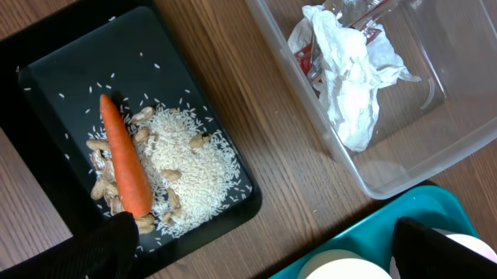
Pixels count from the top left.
Prompt: Operator here: in the gripper camera, should I jog up or down to aim at the black tray at (67,53)? Answer in a sentence.
Response: The gripper, to aim squarely at the black tray at (67,53), must move in the image up.

Prompt: In the photo, does the teal tray at (427,203) appear to the left of the hand? (Y/N)
Response: N.

Prompt: Along the direction of approach, how far does the black tray at (67,53) lie ahead of the tips? No need to be exact. Answer in a sentence.
Response: In the gripper's forward direction, the gap from the tips to the black tray at (67,53) measures 226 mm.

Prompt: If you want to line up with the black tray at (67,53), is it a left or a right move? Answer in a sentence.
Response: Relative to the end effector, the black tray at (67,53) falls on the left.

Prompt: Question for the scene: gripper goes 230 mm ahead in its facing direction — is the carrot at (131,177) still beyond it? (Y/N)
Response: N.

Prompt: How far does the arm still need to advance before the fingertips are even with the teal tray at (427,203)? No need to be exact. Answer in a sentence.
Response: To be level with the teal tray at (427,203), the gripper must still advance 190 mm.

